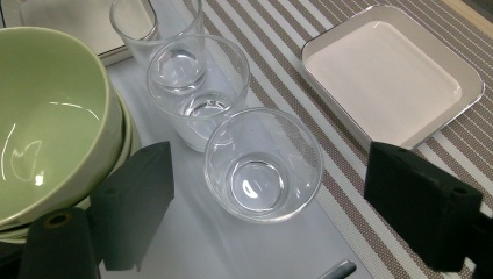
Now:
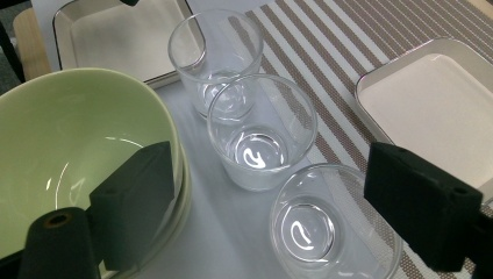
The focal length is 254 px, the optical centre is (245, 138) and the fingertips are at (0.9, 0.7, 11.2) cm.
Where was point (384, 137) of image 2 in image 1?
[331, 100]
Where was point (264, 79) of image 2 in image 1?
[209, 41]
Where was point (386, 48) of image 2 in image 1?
[329, 14]
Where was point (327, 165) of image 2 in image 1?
[262, 108]
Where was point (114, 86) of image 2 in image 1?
[52, 46]
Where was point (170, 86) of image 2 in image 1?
[125, 62]
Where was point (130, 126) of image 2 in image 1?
[74, 90]
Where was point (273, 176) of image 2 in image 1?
[220, 133]
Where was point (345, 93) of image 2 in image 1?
[293, 59]
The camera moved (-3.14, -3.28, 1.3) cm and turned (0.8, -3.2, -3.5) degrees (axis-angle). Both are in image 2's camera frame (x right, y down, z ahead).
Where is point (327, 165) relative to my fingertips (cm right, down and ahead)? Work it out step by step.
Same point in image 1: (262, 108)
Lens distortion: small
Without the rotation = (262, 108) rotated by (-0.8, 3.2, 3.5) degrees = (278, 113)
Parallax in y = 113 - 165 = -52 px
Pixels from centre = 113 - 138 = -25 px
Depth = (focal length * move down - pixels from centre * move ahead) / parallax = (254 * (-3.28) - (-25) * 1.3) / (-52) = (-833.12 - (-32.5)) / (-52) = -800.62 / (-52) = 15.4 cm
Right of the camera = (x - centre x) * depth / focal length = (327 - 245) * 15.4 / 254 = 5.0 cm
Down from the camera = (y - centre y) * depth / focal length = (165 - 138) * 15.4 / 254 = 1.6 cm
Offset = (right, down, depth) - fingertips = (5.0, 1.6, 15.4) - (0.9, 0.7, 11.2) = (4.1, 0.9, 4.2) cm
Between the fingers? no
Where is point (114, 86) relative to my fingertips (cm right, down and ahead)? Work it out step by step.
Same point in image 1: (52, 46)
Lens distortion: small
Without the rotation = (52, 46) rotated by (-0.8, 3.2, 3.5) degrees = (80, 43)
Parallax in y = 43 - 86 = -43 px
Pixels from centre = 43 - 138 = -95 px
Depth = (focal length * move down - pixels from centre * move ahead) / parallax = (254 * (-3.28) - (-95) * 1.3) / (-43) = (-833.12 - (-123.5)) / (-43) = -709.62 / (-43) = 16.5 cm
Right of the camera = (x - centre x) * depth / focal length = (114 - 245) * 16.5 / 254 = -8.5 cm
Down from the camera = (y - centre y) * depth / focal length = (86 - 138) * 16.5 / 254 = -3.4 cm
Offset = (right, down, depth) - fingertips = (-8.5, -3.4, 16.5) - (0.9, 0.7, 11.2) = (-9.4, -4.1, 5.3) cm
Between the fingers? no
